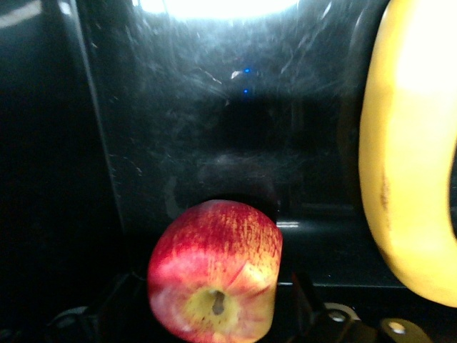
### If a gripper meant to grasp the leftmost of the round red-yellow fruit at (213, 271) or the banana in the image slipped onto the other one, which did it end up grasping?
The banana

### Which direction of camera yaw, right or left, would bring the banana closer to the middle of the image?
Right

